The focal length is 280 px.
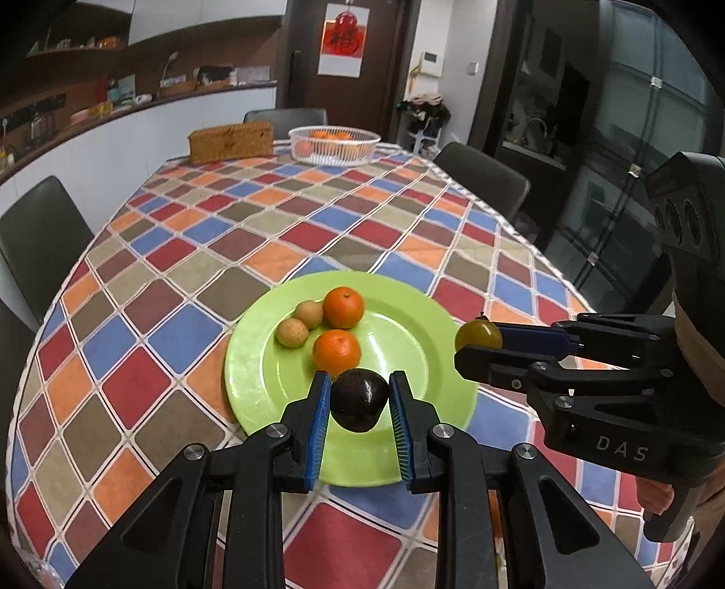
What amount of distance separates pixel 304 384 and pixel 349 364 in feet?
0.14

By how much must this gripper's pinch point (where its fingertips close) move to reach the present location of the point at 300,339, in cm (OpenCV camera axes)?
(-5.2, -0.7, 10.9)

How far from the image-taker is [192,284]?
0.30 meters

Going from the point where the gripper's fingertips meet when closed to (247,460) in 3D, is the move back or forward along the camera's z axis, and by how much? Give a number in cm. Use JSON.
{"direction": "back", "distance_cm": 6.5}

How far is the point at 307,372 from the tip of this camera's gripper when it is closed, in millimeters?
115

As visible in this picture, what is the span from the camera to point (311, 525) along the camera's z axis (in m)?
0.15

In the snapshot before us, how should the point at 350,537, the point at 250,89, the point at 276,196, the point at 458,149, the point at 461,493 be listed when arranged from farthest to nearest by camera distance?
the point at 250,89 → the point at 458,149 → the point at 276,196 → the point at 350,537 → the point at 461,493

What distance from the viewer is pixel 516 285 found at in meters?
0.39

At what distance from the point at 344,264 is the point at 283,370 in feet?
0.57

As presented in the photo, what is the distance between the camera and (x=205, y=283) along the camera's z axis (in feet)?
0.99

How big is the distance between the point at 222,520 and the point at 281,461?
14.7 cm

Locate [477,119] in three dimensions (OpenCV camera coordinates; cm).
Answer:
(78.4, -125.3, 142.3)

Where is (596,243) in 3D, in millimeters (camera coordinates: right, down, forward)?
(1148, -312, 964)

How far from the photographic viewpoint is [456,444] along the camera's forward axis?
0.237 feet

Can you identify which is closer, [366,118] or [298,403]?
[298,403]

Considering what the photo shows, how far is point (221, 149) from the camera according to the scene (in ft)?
2.09

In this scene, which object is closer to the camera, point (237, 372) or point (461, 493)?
point (461, 493)

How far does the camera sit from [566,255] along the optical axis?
3.802 ft

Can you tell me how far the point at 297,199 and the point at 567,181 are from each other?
1363 millimetres

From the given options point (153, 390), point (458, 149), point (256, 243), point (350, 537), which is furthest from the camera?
point (458, 149)

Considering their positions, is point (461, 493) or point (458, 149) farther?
point (458, 149)

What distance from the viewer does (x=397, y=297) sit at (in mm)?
300

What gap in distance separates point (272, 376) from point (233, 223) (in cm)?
30.1

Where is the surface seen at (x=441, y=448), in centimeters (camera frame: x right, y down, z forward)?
(2.5, 4.2, 7.3)

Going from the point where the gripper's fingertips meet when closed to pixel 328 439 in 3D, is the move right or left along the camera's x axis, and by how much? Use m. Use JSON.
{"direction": "left", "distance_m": 0.023}

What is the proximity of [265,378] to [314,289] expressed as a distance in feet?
0.37

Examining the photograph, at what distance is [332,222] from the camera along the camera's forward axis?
437 millimetres
